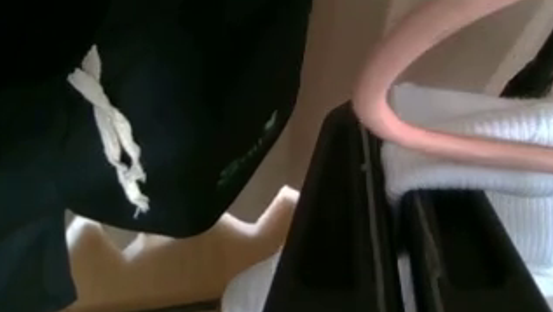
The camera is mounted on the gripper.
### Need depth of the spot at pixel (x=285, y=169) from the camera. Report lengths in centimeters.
I'd estimate 111.2 cm.

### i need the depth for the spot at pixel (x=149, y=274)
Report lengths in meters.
Its depth is about 1.203 m.

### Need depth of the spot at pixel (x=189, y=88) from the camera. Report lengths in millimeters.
The depth is 436 mm.

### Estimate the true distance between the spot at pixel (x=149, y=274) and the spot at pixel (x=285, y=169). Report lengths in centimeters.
They're about 36.3 cm apart.

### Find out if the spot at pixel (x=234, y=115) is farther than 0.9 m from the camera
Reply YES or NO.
NO

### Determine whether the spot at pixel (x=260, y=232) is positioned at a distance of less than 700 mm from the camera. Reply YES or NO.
NO

